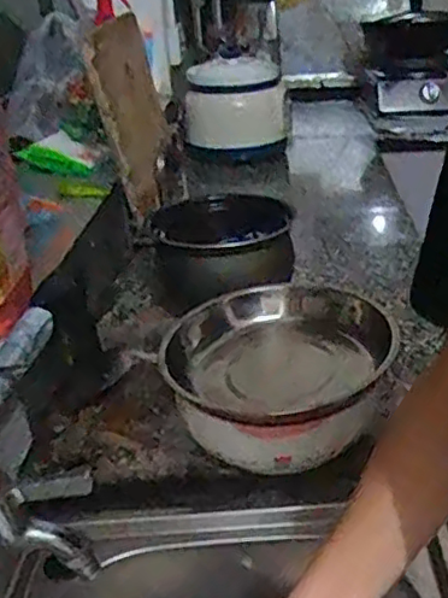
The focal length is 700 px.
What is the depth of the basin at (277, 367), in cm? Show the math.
Edges: (157, 353), (398, 353)
Real span ≈ 24.4 cm
Span in pixels = 398 - 157 = 241 px
Distance = focal length * real span / span in pixels = 700 * 24.4 / 241 = 70.9 cm
